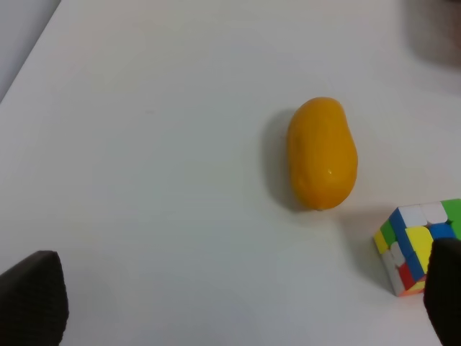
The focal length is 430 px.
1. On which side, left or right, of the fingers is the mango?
Right
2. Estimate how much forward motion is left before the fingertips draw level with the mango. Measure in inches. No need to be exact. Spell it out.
Seven inches
